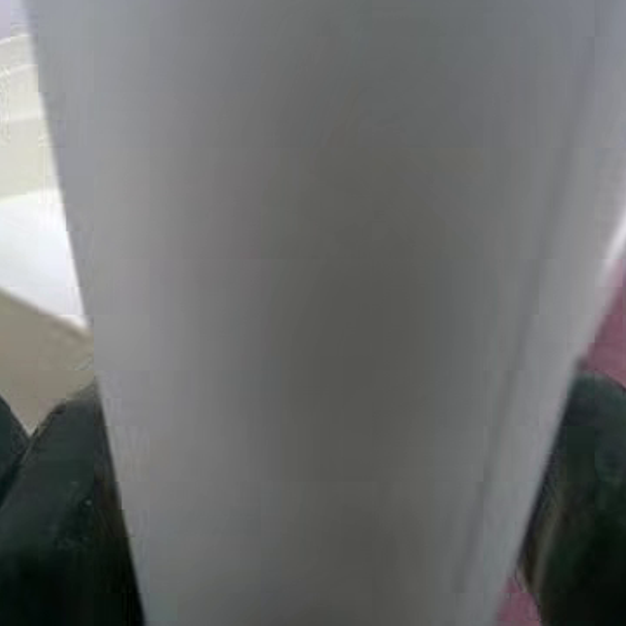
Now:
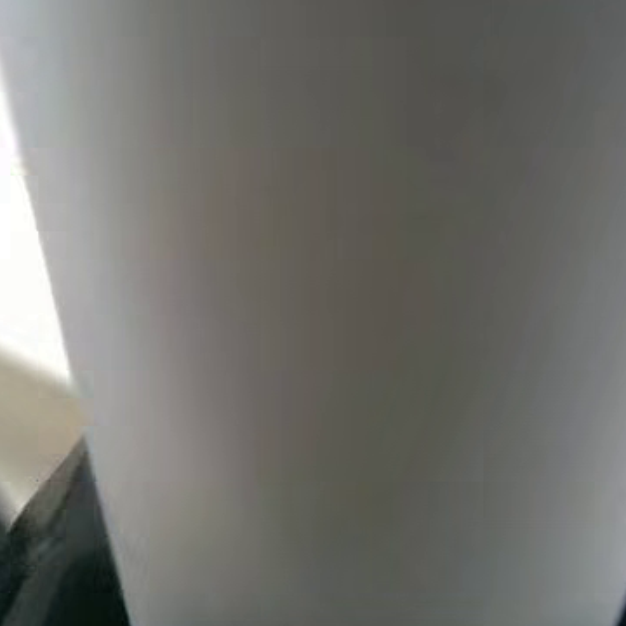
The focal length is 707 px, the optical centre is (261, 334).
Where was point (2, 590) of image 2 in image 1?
on the gripper
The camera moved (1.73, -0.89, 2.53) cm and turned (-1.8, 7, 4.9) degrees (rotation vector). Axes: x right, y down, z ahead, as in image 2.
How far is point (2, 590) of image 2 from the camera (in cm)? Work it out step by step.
In image 1: it moves with the camera, so can't triangulate
Depth by eye ≈ 6.4 cm
